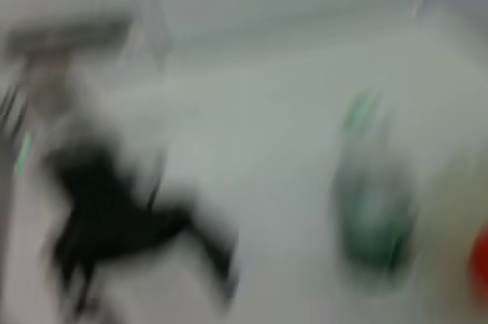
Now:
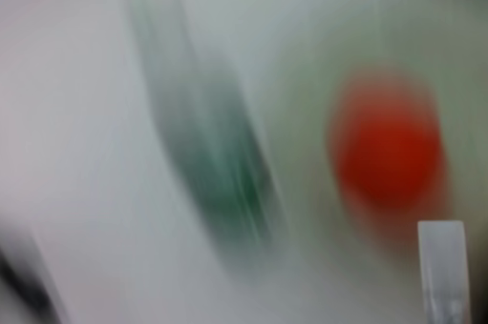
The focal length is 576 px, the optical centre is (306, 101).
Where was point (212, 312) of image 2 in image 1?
out of view
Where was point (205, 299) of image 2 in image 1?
out of view
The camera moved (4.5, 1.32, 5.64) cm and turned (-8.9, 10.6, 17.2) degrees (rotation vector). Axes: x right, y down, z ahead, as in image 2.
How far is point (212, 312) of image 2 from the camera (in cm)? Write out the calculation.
In image 1: out of view, so can't triangulate
Depth ≈ 40.8 cm
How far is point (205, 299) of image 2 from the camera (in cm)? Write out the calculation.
In image 1: out of view, so can't triangulate
Depth ≈ 41.5 cm
